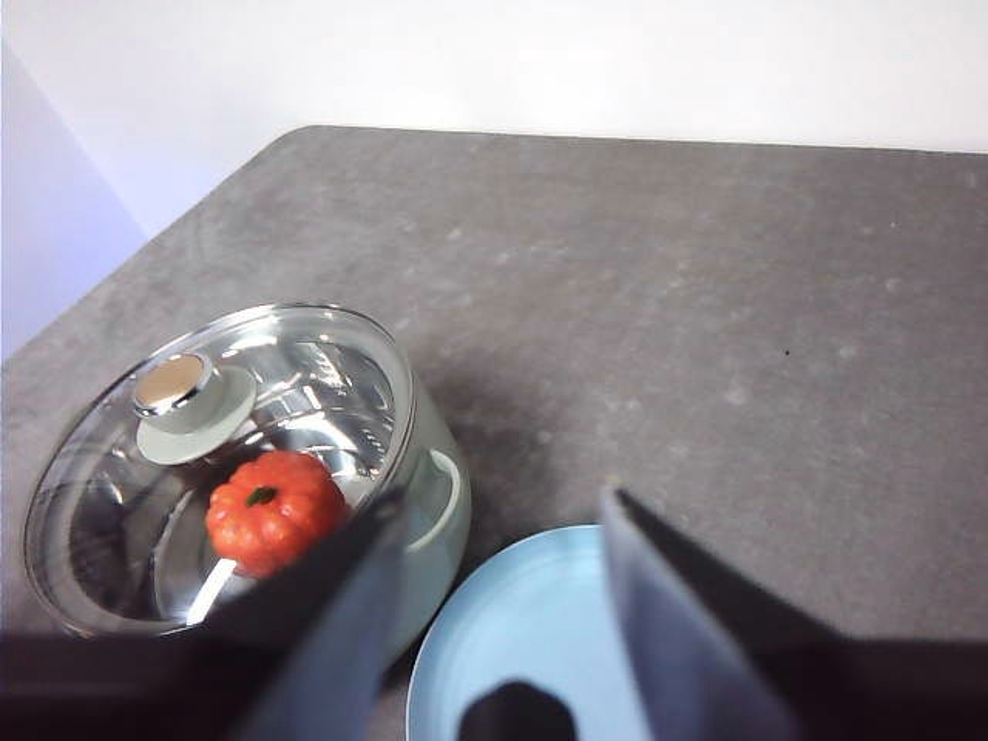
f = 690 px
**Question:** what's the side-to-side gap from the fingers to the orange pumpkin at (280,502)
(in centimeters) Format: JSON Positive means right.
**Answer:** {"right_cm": -13.2}

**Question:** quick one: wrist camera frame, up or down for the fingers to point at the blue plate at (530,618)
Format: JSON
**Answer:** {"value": "down"}

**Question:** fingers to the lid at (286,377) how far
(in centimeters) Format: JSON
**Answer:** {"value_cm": 39.4}

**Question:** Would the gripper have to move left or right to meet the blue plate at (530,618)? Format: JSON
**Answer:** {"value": "right"}

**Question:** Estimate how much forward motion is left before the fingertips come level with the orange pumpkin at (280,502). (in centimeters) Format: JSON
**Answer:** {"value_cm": 23.7}

